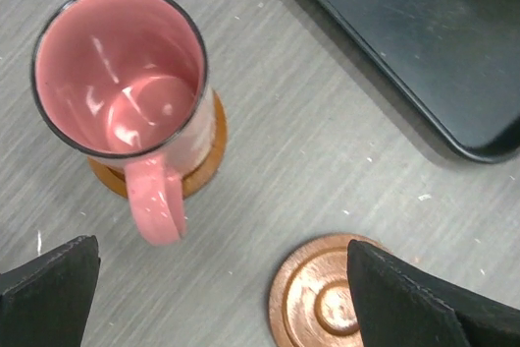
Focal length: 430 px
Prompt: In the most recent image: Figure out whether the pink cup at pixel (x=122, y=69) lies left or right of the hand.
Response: left

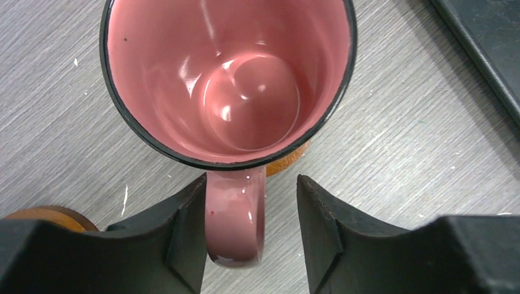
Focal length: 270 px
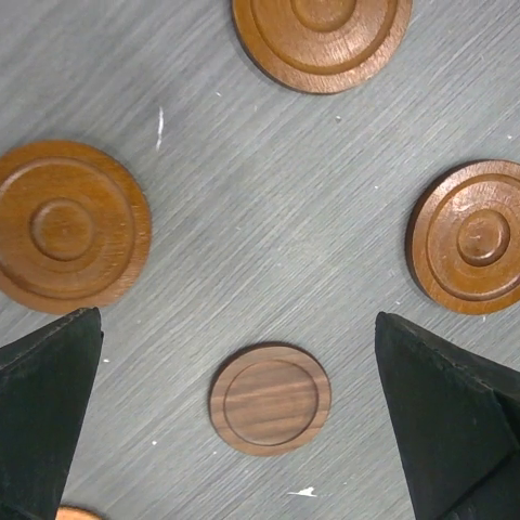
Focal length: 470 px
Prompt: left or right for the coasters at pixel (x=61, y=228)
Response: Left for the coasters at pixel (x=61, y=228).

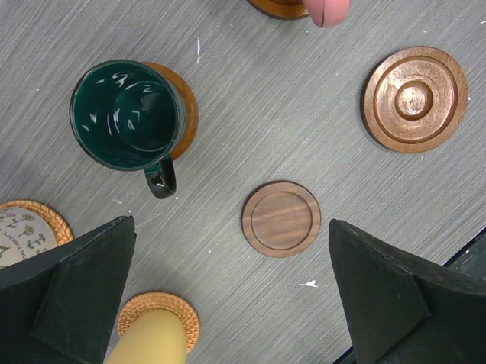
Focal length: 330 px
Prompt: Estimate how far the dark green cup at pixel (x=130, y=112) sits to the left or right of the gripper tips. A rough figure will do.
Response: Approximately 107 mm left.

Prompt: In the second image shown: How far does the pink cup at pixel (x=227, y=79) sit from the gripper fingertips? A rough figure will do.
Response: I'd put it at 65 mm.

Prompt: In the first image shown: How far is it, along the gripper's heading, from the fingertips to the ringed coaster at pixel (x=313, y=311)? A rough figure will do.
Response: Close to 52 mm.

